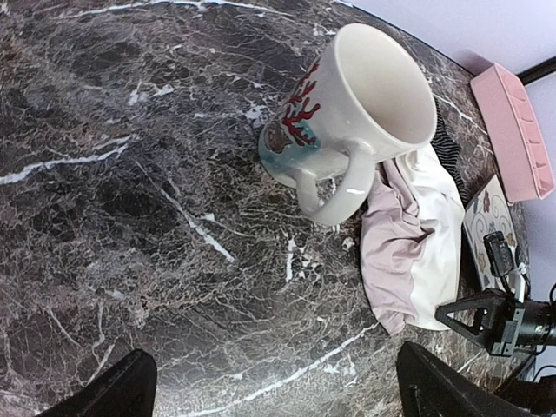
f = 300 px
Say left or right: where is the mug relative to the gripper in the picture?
right

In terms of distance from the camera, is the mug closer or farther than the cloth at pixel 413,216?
closer

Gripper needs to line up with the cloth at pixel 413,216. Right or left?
right

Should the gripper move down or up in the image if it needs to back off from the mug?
down

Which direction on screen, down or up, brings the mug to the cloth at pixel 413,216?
down

